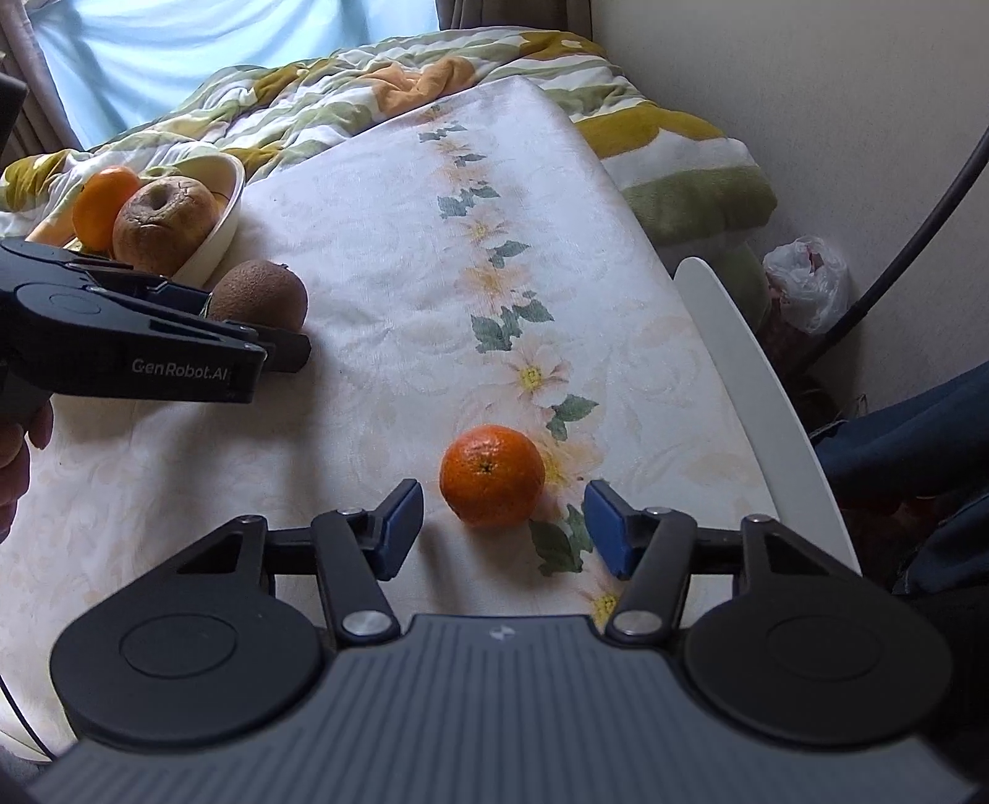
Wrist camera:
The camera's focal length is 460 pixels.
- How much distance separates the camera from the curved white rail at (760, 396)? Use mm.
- 148mm.
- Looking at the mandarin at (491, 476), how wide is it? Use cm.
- 3.5cm.
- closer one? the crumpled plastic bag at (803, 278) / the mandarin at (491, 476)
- The mandarin.
